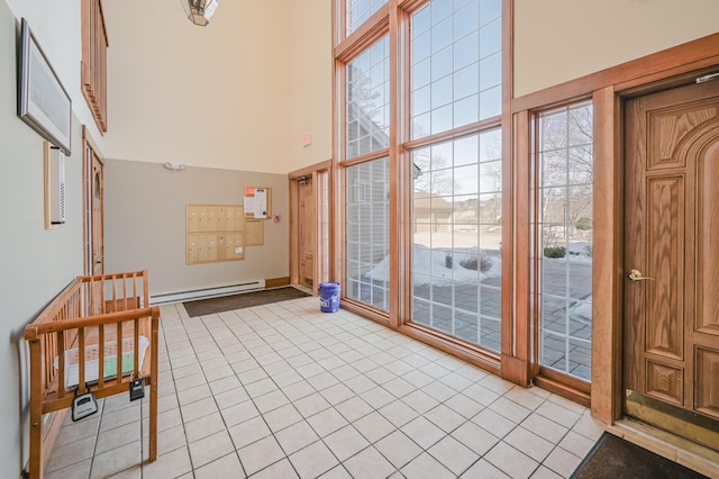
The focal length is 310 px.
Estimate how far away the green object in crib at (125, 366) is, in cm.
171.2
